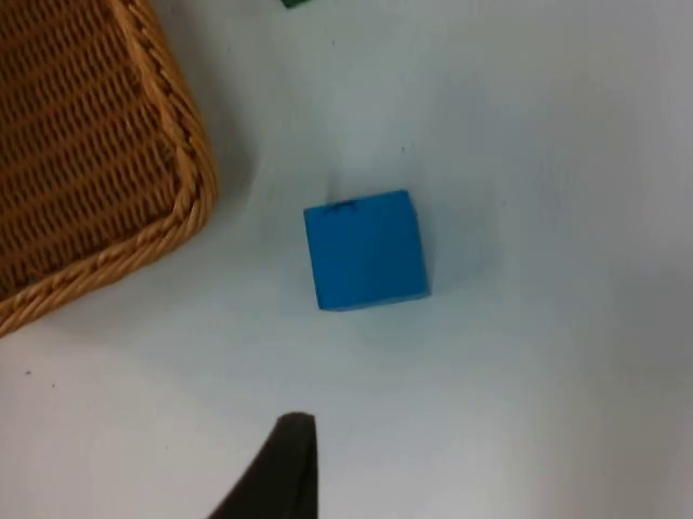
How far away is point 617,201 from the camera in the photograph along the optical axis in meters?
0.328

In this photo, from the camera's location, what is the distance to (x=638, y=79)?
1.090 ft

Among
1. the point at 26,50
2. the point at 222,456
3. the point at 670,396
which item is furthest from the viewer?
the point at 26,50

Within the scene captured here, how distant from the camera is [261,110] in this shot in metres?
0.367

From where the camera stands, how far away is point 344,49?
36.1 centimetres

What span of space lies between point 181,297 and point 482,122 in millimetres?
187

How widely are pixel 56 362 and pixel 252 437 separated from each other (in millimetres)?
122

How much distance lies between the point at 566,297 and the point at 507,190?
2.43 inches

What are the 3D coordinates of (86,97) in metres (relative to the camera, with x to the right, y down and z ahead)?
(-0.146, -0.102, 0.376)

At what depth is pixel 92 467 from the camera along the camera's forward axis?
36.6 centimetres

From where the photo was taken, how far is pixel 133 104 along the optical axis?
37.0 cm

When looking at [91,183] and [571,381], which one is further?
[91,183]

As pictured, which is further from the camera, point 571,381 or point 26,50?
point 26,50

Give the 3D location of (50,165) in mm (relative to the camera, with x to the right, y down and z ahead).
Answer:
(-167, -63, 377)

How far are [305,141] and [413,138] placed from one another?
0.058m

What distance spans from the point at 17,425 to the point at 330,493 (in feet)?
0.600

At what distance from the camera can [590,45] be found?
33.8cm

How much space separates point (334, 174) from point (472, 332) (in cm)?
11.2

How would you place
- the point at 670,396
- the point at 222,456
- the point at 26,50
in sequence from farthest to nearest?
the point at 26,50, the point at 222,456, the point at 670,396

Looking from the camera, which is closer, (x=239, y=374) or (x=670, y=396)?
(x=670, y=396)

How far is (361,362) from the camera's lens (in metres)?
0.344

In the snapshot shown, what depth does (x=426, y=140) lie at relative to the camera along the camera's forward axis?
349mm

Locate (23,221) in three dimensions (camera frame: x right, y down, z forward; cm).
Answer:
(-18.2, -3.2, 37.6)
